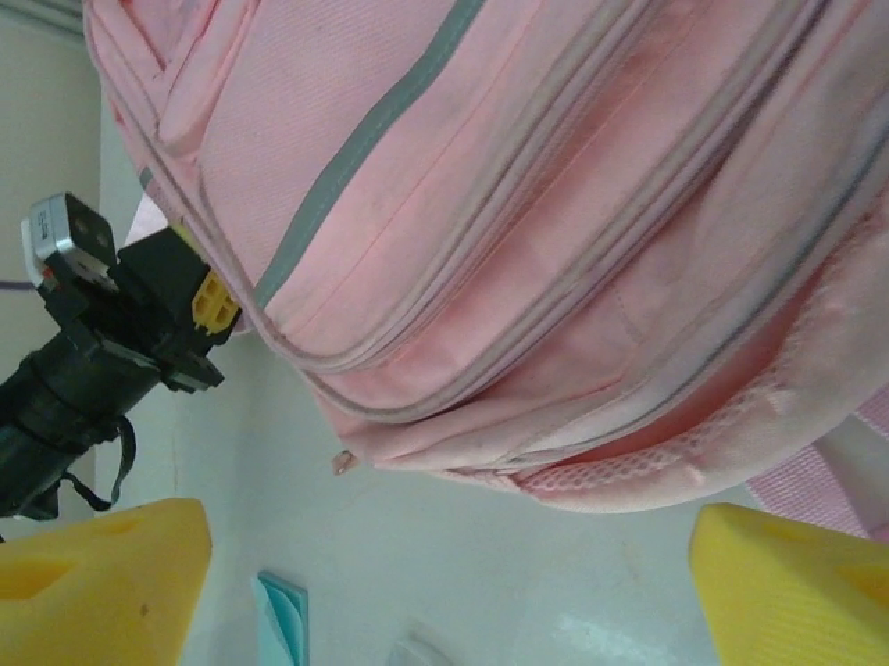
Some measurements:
### Under 20 cm from my fingertips to the bag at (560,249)?
(1) Yes (2) No
(1)

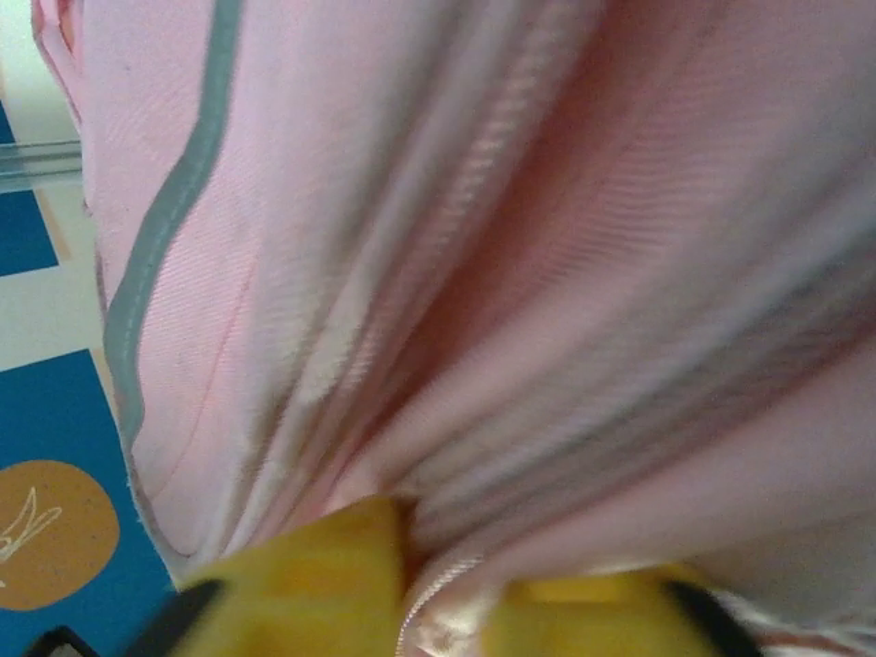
### Under 10 cm from my fingertips to the bag at (518,267)?
(1) Yes (2) No
(1)

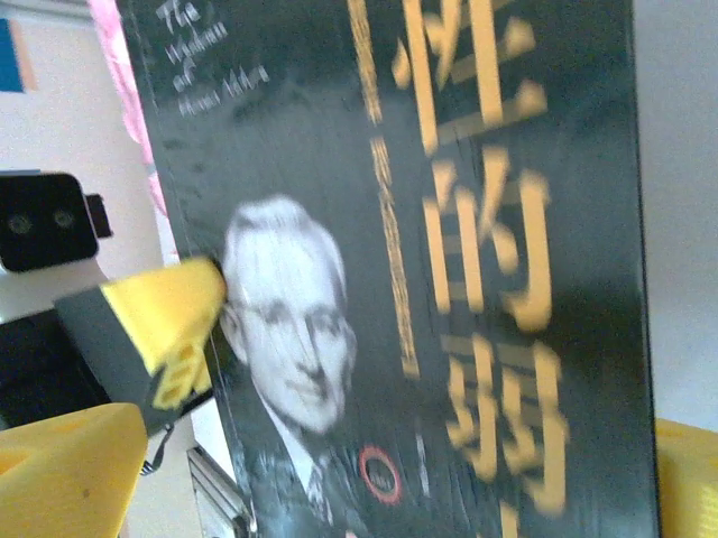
### Under 10 cm from my fingertips to the black cover at (312,107)?
(1) Yes (2) No
(1)

